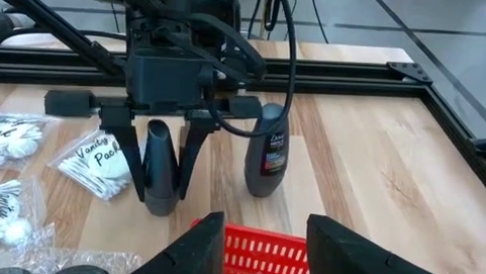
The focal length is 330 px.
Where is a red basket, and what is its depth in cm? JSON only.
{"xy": [250, 252], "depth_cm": 29.9}
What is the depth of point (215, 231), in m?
0.09
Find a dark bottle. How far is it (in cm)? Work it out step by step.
Position in the image: (161, 157)
Edge pixels: (144, 168), (177, 167)
Span in the image = sqrt((177 - 144)^2 + (168 - 167)^2) = 33 px
True span ≈ 3.0 cm
Depth = focal length * true span / span in the image = 330 * 3.0 / 33 = 30.0 cm
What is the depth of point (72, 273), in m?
0.29
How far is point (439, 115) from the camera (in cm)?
51.5
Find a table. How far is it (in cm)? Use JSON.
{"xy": [366, 157], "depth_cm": 44.6}
